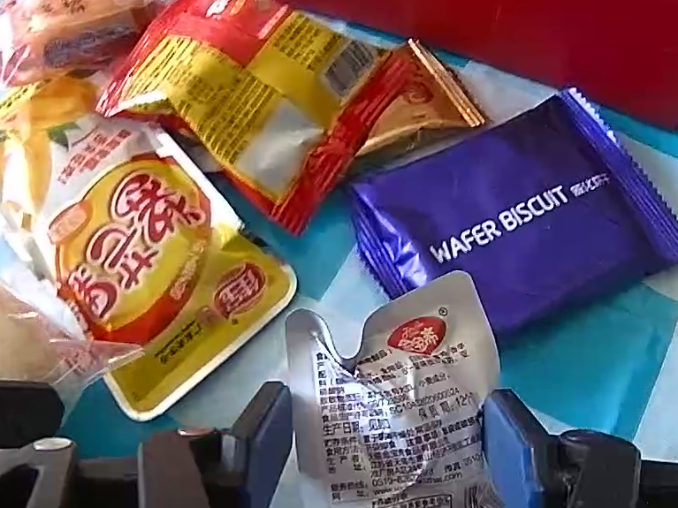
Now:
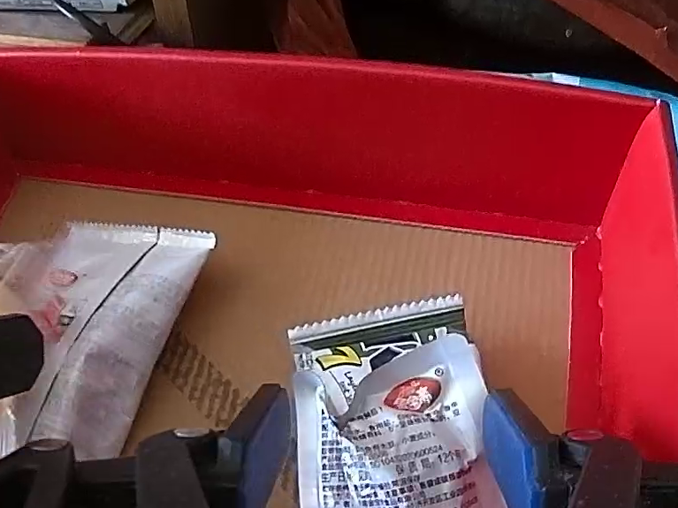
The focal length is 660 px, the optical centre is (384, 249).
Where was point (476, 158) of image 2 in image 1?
out of view
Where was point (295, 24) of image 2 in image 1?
out of view
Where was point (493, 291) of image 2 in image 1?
out of view
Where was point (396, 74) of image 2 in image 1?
out of view
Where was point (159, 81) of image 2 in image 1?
out of view
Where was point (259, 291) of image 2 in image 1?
out of view
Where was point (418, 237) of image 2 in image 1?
out of view
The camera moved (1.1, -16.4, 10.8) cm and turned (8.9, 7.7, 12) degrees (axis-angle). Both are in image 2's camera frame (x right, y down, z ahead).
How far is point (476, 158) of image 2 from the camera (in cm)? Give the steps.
Same point in image 1: out of view, so can't triangulate
Depth by eye ≈ 22.8 cm
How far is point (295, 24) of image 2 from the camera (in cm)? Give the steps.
Same point in image 1: out of view, so can't triangulate
Depth by eye ≈ 31.2 cm
